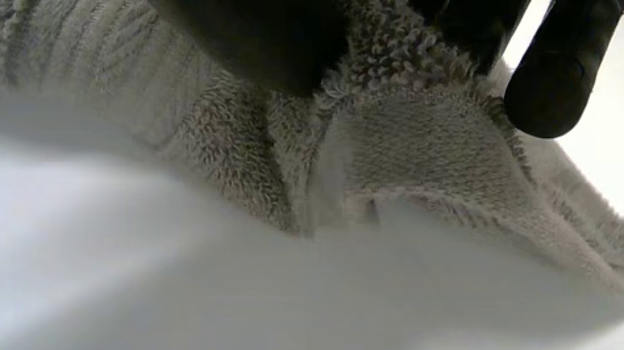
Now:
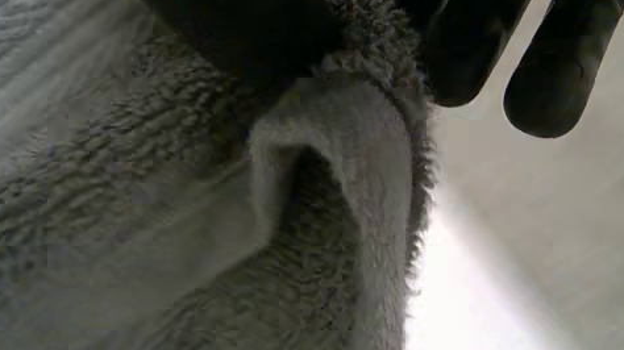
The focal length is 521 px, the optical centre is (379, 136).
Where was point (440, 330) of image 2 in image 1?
out of view
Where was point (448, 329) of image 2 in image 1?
out of view
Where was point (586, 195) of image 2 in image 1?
out of view
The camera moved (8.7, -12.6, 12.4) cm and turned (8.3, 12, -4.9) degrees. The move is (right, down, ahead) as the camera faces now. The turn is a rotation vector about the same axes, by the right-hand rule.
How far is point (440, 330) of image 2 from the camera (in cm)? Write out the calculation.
In image 1: out of view, so can't triangulate
Depth: about 35.1 cm
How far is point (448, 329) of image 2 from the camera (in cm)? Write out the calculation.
In image 1: out of view, so can't triangulate
Depth: about 35.8 cm
